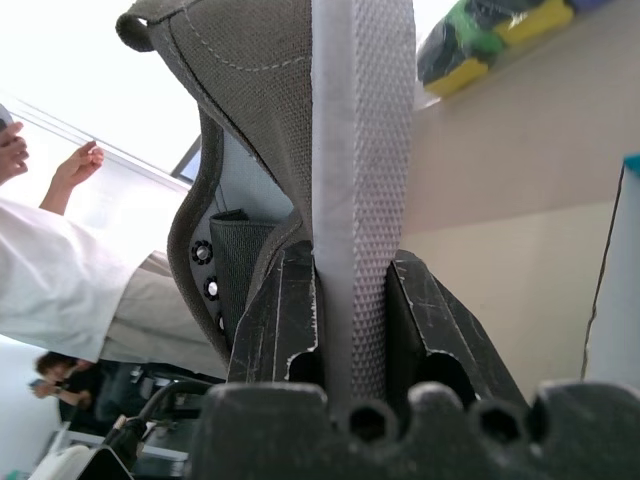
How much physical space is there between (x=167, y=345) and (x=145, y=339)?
0.176 ft

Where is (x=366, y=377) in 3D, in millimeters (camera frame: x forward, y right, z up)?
(75, 10, -26)

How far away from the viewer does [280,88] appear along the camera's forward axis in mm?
94

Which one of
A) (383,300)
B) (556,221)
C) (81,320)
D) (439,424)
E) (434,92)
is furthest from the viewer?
(81,320)

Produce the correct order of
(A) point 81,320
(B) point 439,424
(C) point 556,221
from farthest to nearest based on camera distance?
(A) point 81,320 → (C) point 556,221 → (B) point 439,424

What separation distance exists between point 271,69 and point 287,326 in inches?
2.54

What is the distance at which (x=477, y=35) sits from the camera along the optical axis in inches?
15.14

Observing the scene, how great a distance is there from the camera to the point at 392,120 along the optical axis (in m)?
0.072

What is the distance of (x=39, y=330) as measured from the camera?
0.897m

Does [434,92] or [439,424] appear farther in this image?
[434,92]

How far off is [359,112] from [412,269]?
3.1cm

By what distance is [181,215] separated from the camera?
0.161 m

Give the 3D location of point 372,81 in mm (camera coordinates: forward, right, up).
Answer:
(69, 10, 28)

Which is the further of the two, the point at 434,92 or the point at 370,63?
the point at 434,92

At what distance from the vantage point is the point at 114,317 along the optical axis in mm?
918

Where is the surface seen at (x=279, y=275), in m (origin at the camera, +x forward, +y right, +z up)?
(0.072, -0.007, -0.007)

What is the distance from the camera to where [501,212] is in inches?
12.81

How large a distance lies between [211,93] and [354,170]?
6.1 centimetres

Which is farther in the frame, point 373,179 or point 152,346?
point 152,346

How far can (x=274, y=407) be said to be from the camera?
54mm

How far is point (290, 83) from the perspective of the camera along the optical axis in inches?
3.60

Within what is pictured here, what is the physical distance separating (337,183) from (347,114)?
0.47 inches
